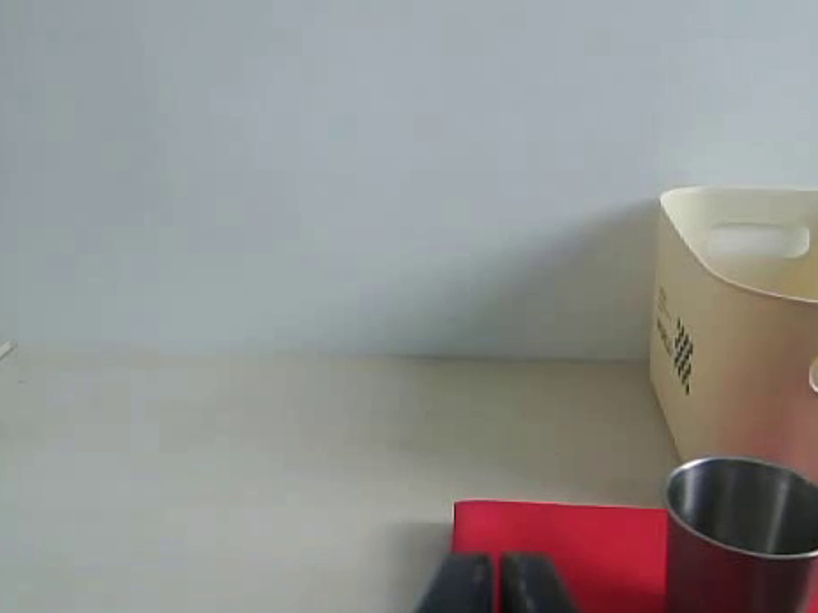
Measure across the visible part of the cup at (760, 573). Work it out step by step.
Real size ~ 6.1 cm
Edges: (666, 573), (817, 573)
Apparent size = 817 - 666 = 151 px
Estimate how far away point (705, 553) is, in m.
0.357
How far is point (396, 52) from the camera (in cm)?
60.7
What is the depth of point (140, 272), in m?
0.678
